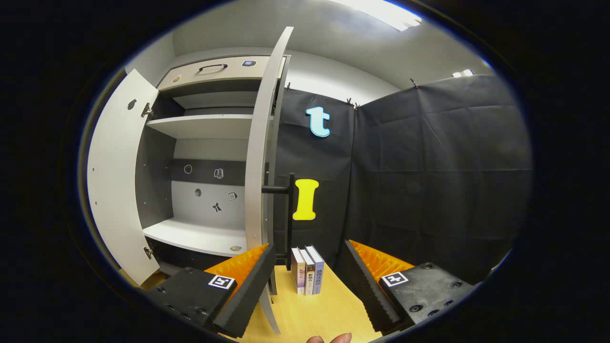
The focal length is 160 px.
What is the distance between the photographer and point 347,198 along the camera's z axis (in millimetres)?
1139

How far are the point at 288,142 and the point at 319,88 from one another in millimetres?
678

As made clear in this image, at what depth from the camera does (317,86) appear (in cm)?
114.6

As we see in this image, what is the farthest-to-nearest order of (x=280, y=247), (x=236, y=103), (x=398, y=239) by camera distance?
(x=280, y=247), (x=398, y=239), (x=236, y=103)

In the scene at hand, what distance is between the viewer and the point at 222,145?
62.0 cm

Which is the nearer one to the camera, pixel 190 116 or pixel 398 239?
pixel 190 116

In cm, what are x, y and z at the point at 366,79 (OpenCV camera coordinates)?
(74.9, -133.8, 141.7)

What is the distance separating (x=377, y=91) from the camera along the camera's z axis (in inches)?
56.82

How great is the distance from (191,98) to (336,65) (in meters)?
1.595

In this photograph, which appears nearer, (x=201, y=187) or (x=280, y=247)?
(x=201, y=187)

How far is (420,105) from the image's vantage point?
597 millimetres

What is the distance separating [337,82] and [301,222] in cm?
147.5

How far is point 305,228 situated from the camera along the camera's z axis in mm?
1031

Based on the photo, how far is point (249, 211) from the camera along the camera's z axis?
12.9 cm

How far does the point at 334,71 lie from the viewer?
1261 mm

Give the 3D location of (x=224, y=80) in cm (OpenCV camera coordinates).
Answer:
(-26.5, -35.0, 35.1)

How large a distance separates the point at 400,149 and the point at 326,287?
37.05 inches

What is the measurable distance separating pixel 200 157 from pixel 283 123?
0.609 m

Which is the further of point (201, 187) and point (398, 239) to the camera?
point (398, 239)

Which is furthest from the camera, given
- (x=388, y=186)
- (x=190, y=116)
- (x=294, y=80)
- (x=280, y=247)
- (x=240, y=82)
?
(x=294, y=80)

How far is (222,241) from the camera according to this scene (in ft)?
1.429

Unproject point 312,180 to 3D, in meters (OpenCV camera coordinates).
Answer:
(0.048, 0.042, 1.053)

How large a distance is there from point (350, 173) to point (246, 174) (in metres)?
1.099
